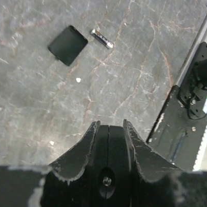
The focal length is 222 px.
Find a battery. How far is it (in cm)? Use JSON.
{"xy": [102, 38], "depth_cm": 36.0}
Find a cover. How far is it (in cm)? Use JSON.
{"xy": [67, 44], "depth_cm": 32.5}
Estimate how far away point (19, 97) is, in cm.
27.1
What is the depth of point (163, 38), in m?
0.466
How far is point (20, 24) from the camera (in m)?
0.294
